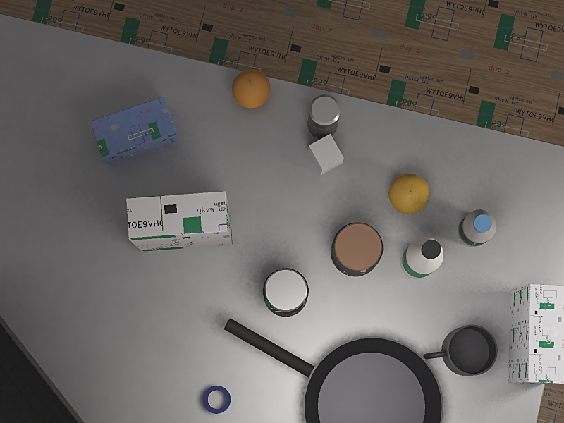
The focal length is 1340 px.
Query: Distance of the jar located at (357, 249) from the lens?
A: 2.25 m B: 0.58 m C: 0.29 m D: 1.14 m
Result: A
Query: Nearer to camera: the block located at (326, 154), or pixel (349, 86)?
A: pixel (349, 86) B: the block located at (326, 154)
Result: B
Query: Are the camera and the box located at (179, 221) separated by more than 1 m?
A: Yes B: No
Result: A
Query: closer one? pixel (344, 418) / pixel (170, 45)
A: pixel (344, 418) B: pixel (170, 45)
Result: A
